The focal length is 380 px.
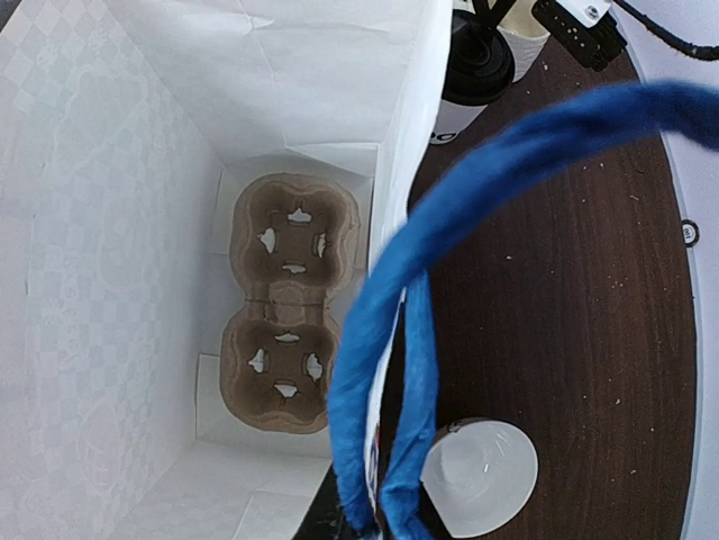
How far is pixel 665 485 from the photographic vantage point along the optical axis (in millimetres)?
356

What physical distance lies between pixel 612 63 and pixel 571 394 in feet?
1.46

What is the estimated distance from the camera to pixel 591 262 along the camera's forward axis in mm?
372

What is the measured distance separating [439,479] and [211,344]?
0.25 meters

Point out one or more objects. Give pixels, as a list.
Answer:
- brown cardboard cup carrier (287,304)

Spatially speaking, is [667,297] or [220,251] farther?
[667,297]

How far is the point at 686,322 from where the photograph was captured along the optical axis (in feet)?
1.24

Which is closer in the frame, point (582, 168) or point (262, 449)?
point (262, 449)

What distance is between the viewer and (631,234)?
379mm

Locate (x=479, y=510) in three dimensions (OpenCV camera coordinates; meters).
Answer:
(0.107, 0.228, 0.298)

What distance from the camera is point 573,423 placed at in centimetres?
35.4

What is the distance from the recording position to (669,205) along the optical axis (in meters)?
0.39

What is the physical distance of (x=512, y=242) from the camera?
0.37 metres

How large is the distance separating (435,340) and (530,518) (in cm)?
24.9

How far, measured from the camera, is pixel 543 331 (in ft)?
1.18

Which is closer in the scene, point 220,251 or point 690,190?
point 220,251

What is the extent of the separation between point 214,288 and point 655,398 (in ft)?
1.73

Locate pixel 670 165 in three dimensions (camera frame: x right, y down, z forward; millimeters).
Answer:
(421, -140, 396)
